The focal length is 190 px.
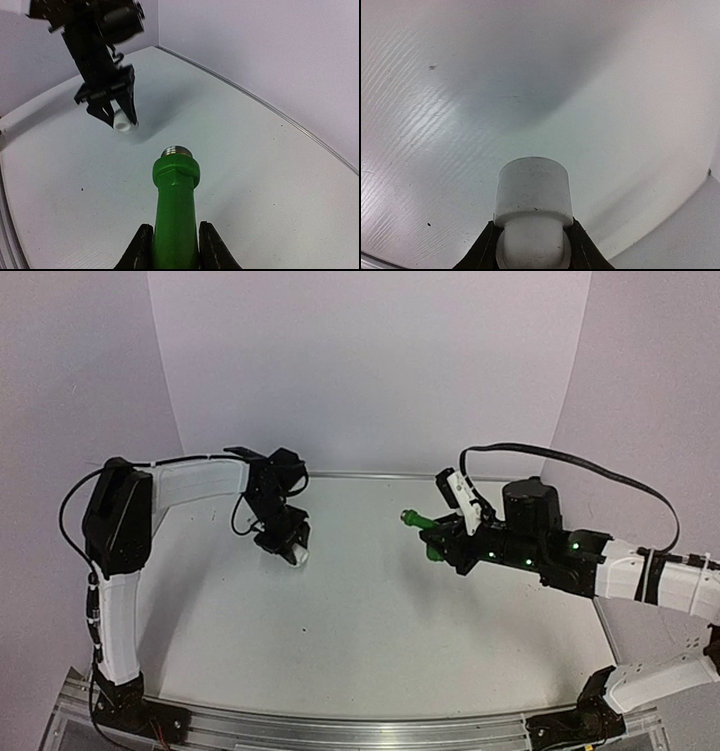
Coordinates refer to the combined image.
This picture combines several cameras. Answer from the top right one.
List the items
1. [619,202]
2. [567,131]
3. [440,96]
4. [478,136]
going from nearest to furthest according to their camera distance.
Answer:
[440,96] < [478,136] < [567,131] < [619,202]

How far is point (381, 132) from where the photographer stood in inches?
4.45

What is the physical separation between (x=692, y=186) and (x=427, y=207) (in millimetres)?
683

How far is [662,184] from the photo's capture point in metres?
0.317

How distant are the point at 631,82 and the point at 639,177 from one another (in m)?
0.169

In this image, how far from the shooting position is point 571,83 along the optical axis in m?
0.141

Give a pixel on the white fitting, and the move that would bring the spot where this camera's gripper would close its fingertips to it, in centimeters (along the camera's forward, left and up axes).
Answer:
[532, 190], offset (-1.7, 0.2, 2.7)

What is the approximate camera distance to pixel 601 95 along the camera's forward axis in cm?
15.5

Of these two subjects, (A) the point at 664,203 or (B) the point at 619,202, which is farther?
(A) the point at 664,203

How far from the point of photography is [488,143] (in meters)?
0.147

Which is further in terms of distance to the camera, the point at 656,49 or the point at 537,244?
the point at 656,49

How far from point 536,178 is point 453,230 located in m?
0.184

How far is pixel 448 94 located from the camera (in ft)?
0.386

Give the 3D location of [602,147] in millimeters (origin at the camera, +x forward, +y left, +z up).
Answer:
(190, -69, -17)

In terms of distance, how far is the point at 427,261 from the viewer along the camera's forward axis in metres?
0.232

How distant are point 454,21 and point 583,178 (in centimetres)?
19.4

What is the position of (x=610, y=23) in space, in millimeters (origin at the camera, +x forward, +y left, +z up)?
(122, -57, 82)

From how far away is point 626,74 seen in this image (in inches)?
5.94
